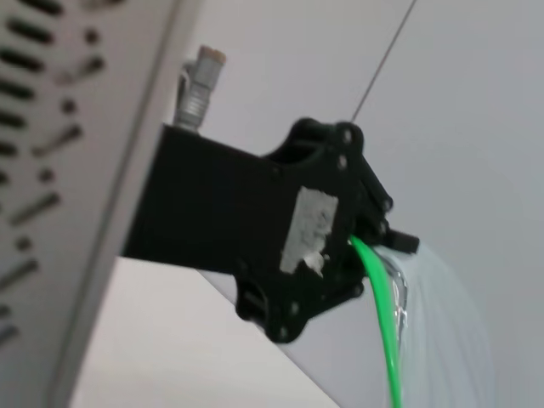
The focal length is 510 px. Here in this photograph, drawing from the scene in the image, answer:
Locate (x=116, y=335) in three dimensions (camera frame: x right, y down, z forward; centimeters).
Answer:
(-13.7, 11.1, 44.1)

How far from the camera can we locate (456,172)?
38.1 cm

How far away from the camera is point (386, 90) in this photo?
0.426 m

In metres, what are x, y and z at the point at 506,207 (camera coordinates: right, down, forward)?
(0.157, 0.002, 0.357)

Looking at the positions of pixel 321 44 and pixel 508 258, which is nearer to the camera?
pixel 508 258

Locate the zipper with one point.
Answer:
[388,323]

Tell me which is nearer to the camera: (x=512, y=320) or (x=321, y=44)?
(x=512, y=320)

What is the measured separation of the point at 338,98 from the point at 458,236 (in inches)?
6.45

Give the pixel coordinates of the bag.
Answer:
(446, 332)

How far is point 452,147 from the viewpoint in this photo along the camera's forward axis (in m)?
0.384

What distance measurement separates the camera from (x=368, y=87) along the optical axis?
43.9cm

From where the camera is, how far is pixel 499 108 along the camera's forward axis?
1.196 feet

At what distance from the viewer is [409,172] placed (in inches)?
15.95

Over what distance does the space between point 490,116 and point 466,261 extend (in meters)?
0.105

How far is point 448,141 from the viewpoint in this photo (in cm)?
38.7

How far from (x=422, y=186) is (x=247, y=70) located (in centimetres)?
23.2

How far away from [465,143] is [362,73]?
0.377 ft

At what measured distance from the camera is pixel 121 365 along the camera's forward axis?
41.5 centimetres
